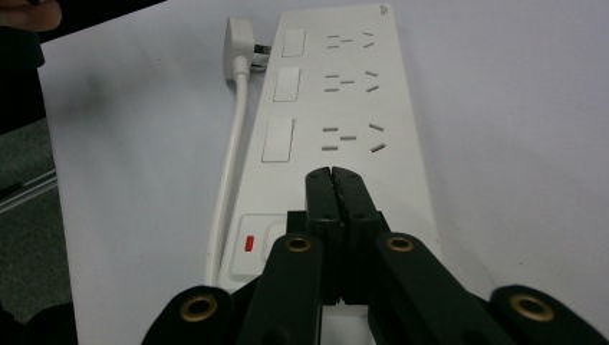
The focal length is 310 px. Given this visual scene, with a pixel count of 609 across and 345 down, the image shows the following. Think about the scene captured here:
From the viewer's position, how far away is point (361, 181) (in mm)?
94

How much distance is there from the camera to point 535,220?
0.143 meters

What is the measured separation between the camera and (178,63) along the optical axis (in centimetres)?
26.2

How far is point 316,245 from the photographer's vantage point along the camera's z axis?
0.070 metres

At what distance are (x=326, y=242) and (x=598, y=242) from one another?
135mm

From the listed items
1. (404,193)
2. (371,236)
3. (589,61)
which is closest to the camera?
(371,236)

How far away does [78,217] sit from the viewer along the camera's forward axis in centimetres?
17.8

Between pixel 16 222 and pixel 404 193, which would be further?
pixel 16 222

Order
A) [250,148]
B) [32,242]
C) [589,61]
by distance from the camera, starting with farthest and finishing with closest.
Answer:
[32,242] > [589,61] > [250,148]

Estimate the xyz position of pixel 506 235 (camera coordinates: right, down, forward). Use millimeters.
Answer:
(92, 29, 141)

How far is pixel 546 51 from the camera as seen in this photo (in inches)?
8.44

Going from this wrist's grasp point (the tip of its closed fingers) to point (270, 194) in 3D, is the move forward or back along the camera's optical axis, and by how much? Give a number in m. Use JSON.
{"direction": "forward", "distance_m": 0.030}

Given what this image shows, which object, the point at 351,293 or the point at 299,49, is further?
the point at 299,49

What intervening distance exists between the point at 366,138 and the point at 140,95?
186 mm

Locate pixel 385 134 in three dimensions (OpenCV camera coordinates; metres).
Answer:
(0.041, -0.019, 0.156)

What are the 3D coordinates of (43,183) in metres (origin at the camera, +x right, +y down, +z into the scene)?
(-0.937, 0.040, 1.115)

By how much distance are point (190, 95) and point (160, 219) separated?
10.5 cm

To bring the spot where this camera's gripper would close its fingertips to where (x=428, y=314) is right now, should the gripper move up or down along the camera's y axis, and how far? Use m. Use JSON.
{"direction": "down", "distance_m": 0.017}

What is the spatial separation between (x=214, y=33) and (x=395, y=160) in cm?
22.3

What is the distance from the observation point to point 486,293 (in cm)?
12.8

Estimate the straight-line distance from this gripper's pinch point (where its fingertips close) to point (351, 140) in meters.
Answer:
0.051

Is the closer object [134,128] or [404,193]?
[404,193]

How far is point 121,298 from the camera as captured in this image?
0.480ft

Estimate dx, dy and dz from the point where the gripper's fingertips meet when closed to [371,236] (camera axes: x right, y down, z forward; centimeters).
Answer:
(0.7, 0.9, -3.7)

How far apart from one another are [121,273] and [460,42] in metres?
0.266

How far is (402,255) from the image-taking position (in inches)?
2.60

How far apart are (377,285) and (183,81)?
229mm
